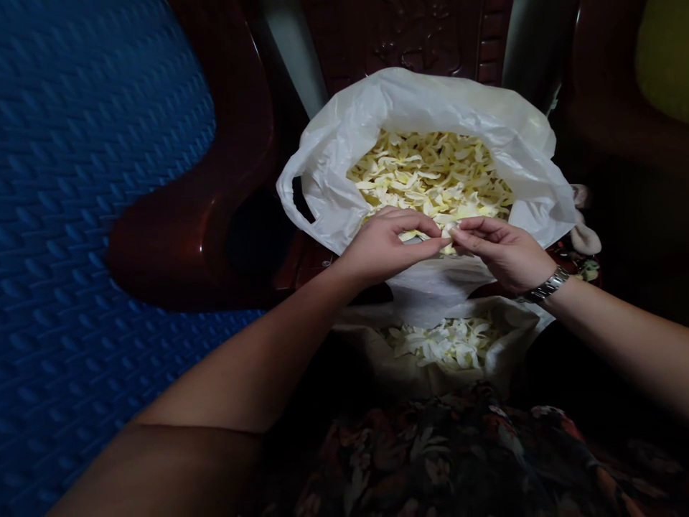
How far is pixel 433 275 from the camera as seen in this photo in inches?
15.44

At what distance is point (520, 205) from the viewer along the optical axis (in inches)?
13.66

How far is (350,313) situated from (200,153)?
0.504 metres

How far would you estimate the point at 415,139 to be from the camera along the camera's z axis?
1.552ft

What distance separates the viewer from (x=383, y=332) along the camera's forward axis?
0.558m

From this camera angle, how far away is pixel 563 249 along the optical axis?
1.197 ft

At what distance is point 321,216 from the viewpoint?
47.6 cm

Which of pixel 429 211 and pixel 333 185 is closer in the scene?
pixel 333 185

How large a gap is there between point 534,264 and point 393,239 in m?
0.142

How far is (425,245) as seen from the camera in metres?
0.214

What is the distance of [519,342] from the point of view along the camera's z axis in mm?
378

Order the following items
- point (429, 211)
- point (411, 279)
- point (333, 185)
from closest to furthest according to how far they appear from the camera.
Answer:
1. point (333, 185)
2. point (411, 279)
3. point (429, 211)

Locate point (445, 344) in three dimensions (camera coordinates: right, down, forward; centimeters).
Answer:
(20.3, 23.7, 43.5)

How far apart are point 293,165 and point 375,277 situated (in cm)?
28.9

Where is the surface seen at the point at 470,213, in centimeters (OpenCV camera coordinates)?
(24.5, -11.9, 40.6)

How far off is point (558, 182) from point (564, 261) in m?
0.211

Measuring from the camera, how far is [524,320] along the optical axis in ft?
1.241

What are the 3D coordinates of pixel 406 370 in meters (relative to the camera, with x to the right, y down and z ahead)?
(0.120, 0.293, 0.437)

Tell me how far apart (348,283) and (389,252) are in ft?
0.183

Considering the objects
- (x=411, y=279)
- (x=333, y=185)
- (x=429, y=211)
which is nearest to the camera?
(x=333, y=185)

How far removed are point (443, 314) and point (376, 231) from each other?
0.320m
